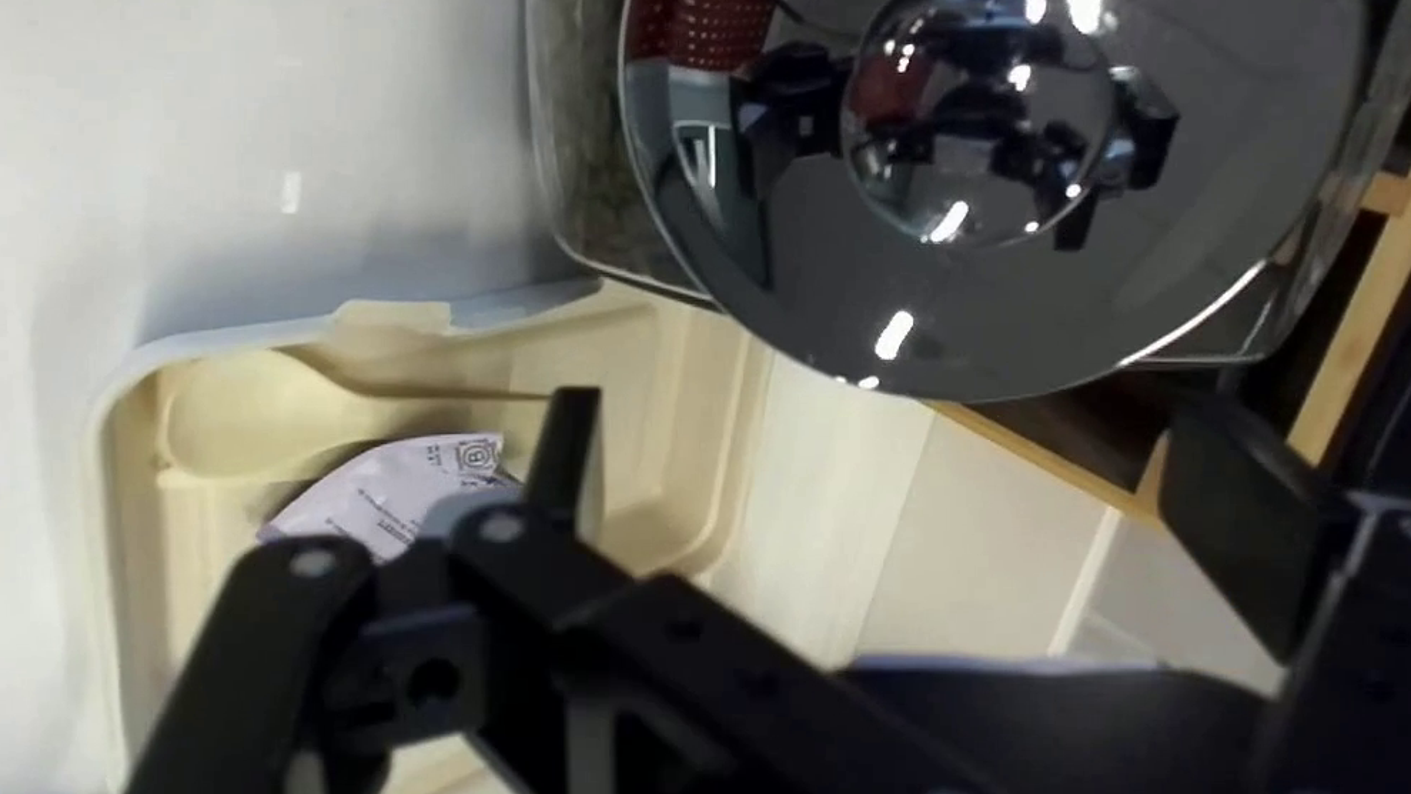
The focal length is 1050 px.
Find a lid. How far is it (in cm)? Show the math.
Location: (1099, 173)
Endpoints: (622, 100), (1351, 100)
Size in pixels = 1351 - 622 = 729 px
Actual size ≈ 13.7 cm
Depth = focal length × actual size / size in pixels = 1050 × 13.7 / 729 = 19.7 cm
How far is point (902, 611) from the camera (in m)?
0.589
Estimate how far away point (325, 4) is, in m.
0.262
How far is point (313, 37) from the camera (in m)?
0.263
